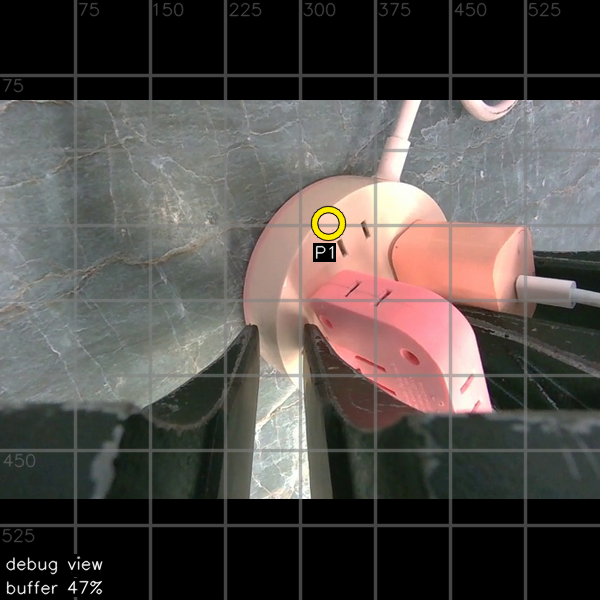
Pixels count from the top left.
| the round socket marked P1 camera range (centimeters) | 14.1 |
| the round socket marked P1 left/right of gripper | right |
